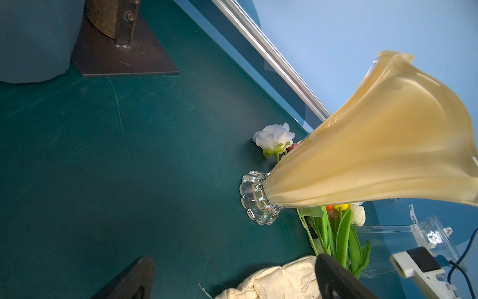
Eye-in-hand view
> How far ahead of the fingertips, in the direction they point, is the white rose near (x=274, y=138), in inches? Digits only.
8.8
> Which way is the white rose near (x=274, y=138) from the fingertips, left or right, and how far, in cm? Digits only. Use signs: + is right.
+7.0
